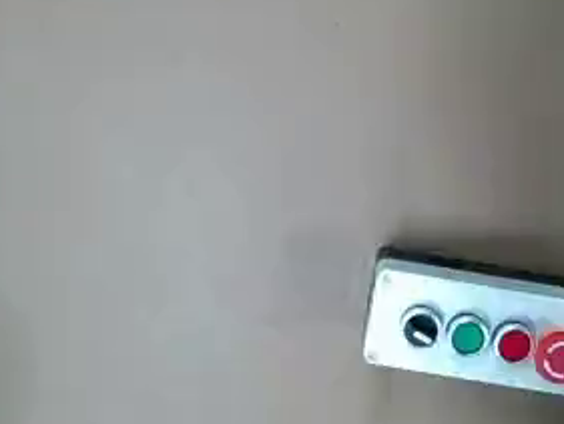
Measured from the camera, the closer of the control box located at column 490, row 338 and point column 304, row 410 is the control box located at column 490, row 338.
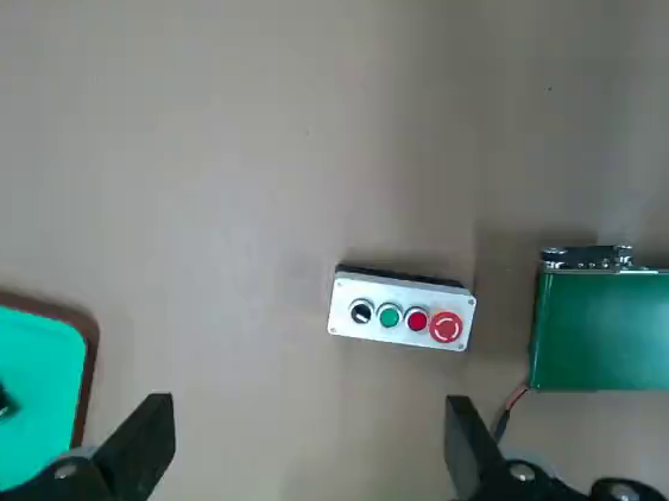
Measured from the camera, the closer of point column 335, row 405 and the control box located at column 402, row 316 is the control box located at column 402, row 316.
